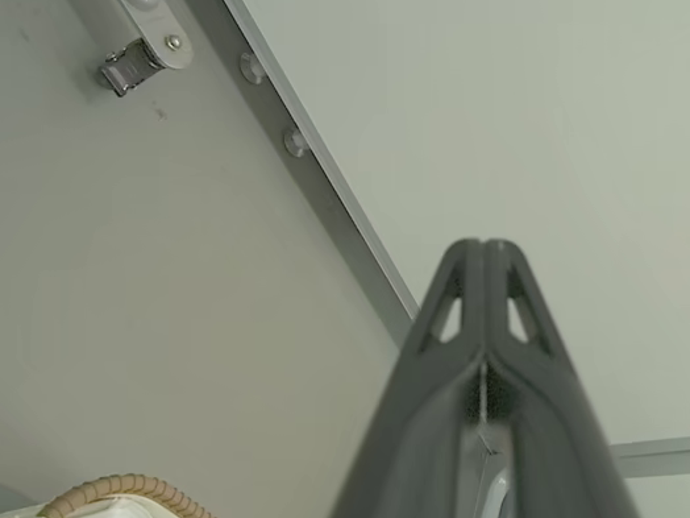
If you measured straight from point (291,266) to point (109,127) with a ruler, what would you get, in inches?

9.4 inches

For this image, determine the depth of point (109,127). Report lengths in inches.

23.0 inches

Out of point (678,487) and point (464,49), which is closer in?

Point (464,49)

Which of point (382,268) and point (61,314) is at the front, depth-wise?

Point (61,314)

